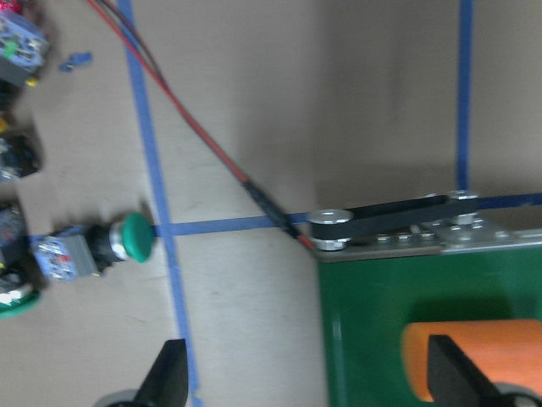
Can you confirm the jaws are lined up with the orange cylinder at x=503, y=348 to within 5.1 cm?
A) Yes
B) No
B
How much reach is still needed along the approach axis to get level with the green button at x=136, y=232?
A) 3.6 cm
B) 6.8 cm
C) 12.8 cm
C
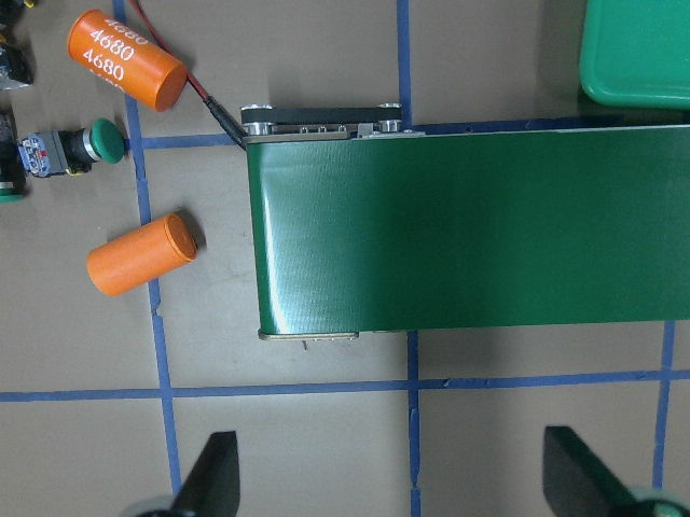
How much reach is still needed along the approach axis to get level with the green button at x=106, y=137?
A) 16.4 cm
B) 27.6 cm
B
